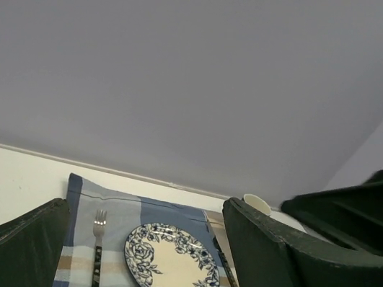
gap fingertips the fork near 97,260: 0.43 m
